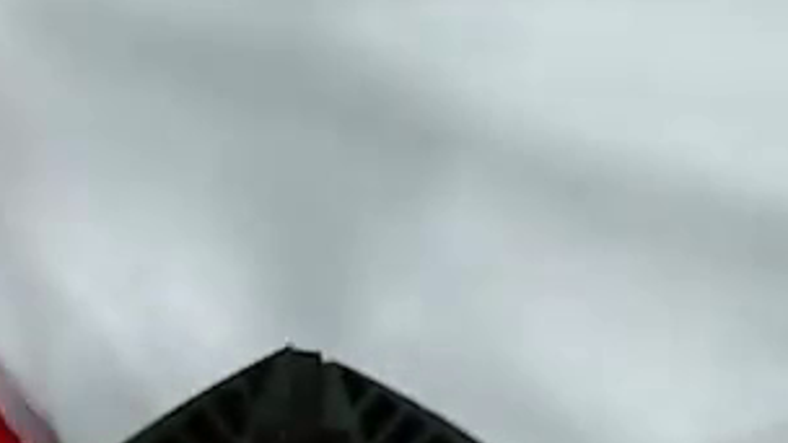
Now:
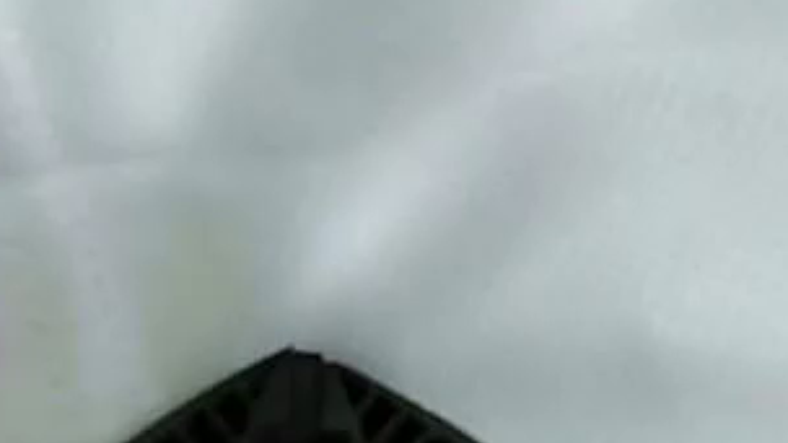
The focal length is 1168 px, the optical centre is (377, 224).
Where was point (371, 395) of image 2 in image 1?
on the gripper
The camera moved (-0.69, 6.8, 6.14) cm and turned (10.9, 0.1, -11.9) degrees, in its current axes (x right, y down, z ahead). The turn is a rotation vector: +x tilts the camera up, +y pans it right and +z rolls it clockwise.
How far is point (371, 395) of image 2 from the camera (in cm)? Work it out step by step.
Same point in image 1: it moves with the camera, so can't triangulate
Depth by eye ~ 11.9 cm
